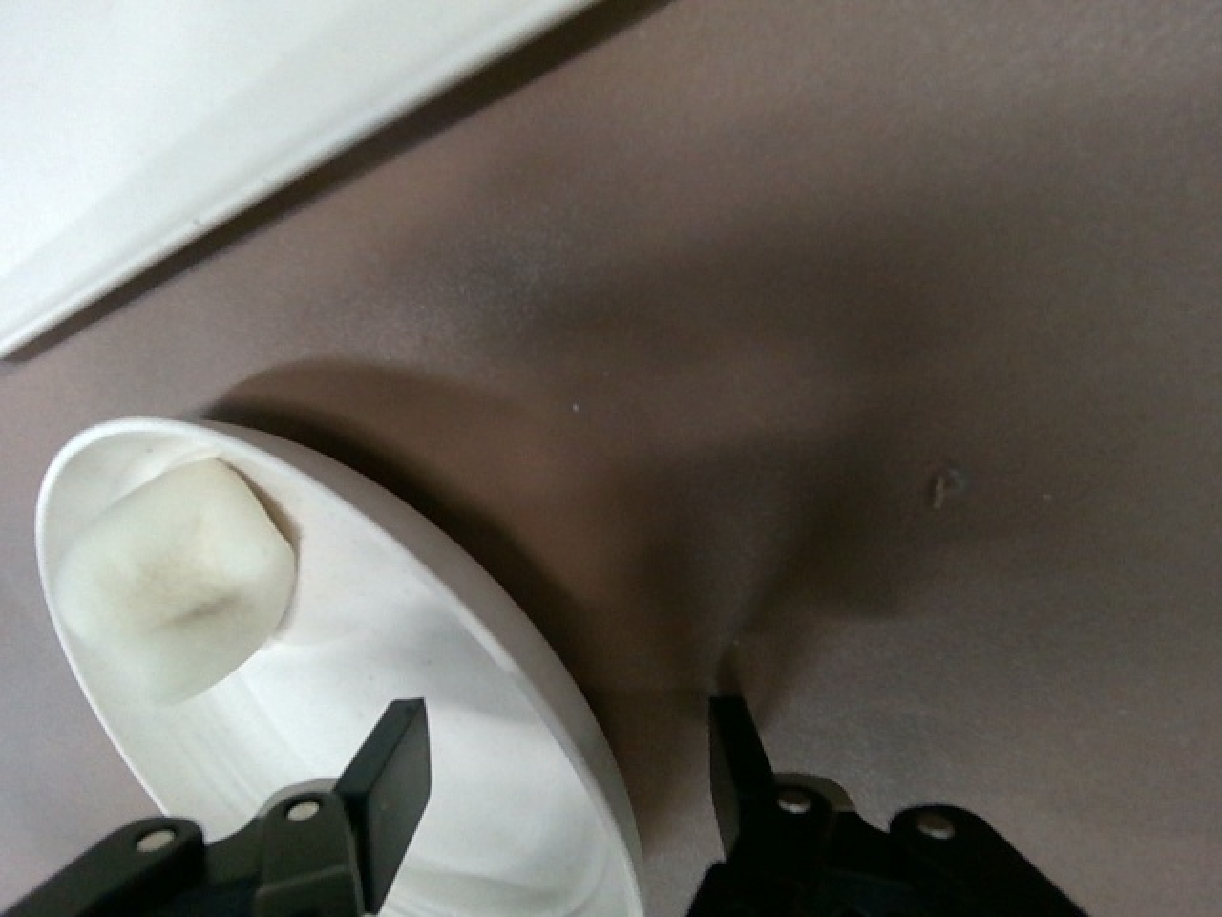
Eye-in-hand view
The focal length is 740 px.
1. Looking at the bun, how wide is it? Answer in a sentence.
That'd be about 5.4 centimeters.
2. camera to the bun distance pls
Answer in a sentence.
It's 18.4 centimeters away.
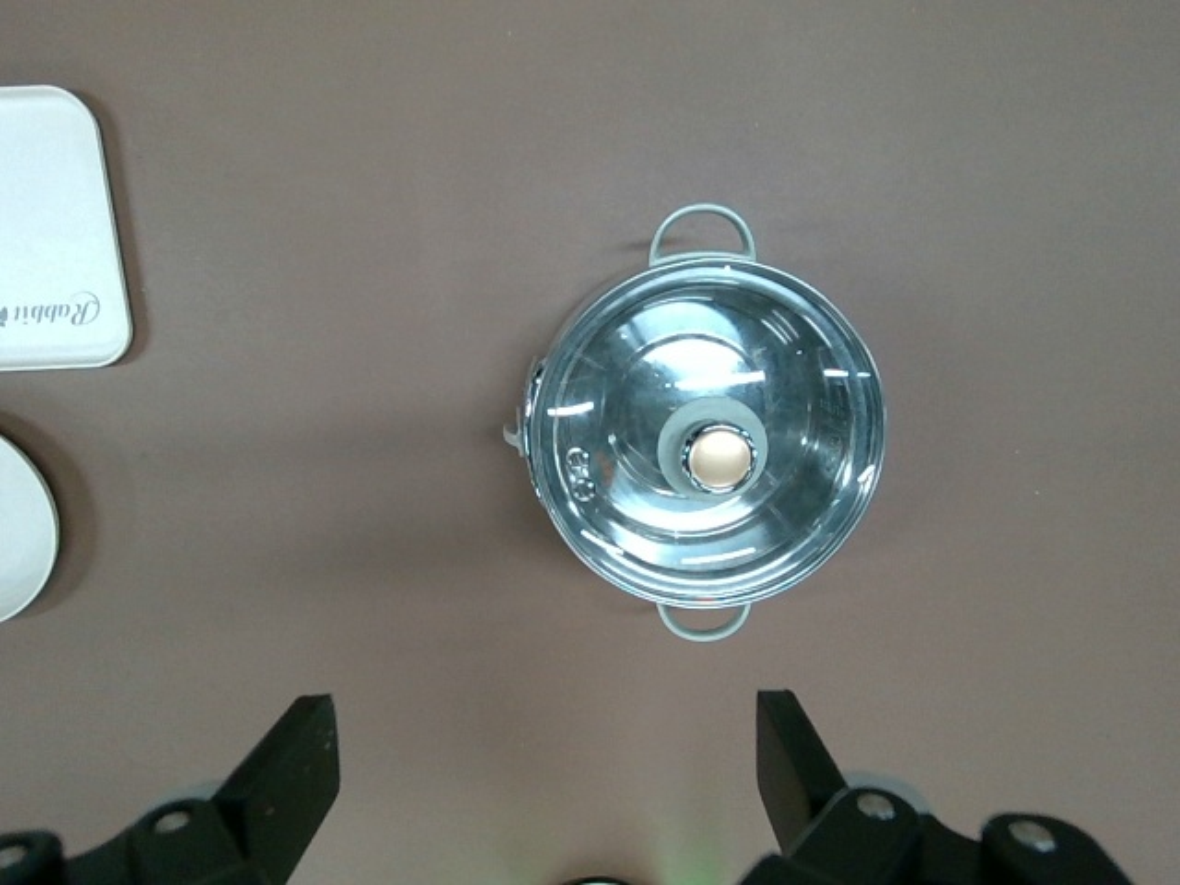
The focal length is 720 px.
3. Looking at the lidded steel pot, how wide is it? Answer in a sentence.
That'd be about 24.4 centimeters.
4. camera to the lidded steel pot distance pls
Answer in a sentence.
It's 43.5 centimeters away.
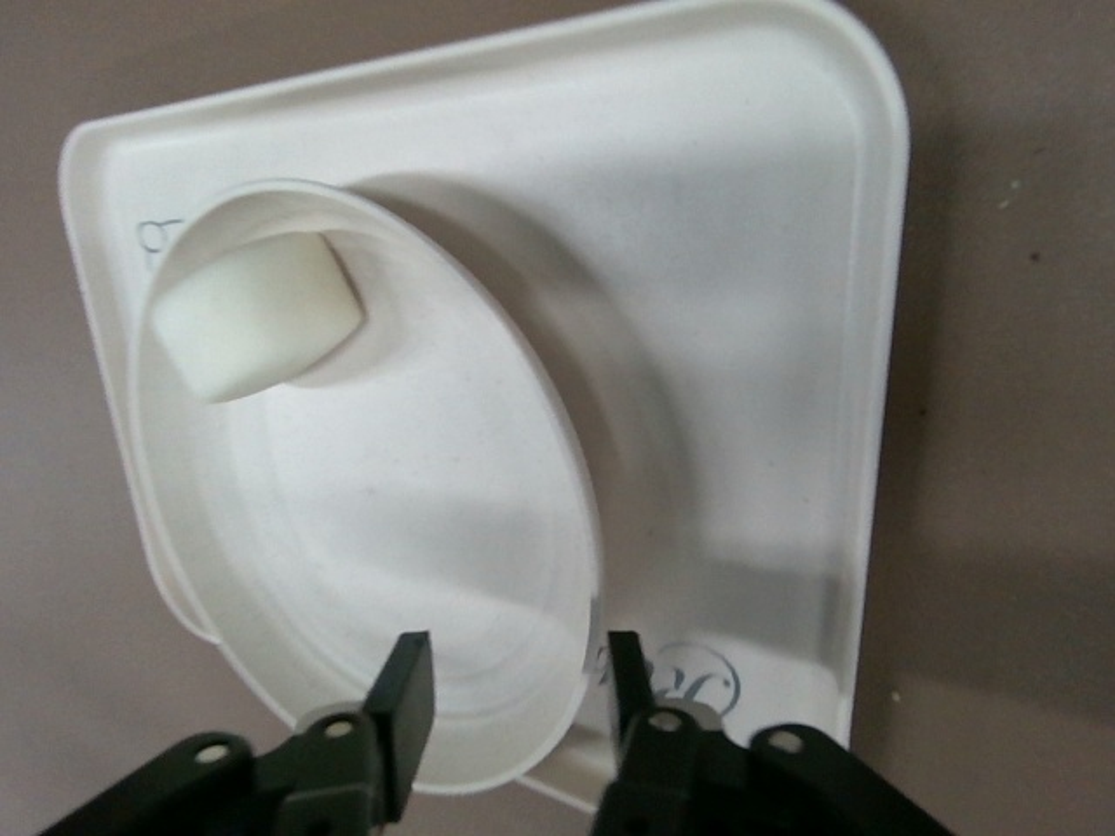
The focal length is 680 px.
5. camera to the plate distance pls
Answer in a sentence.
It's 24.6 centimeters away.
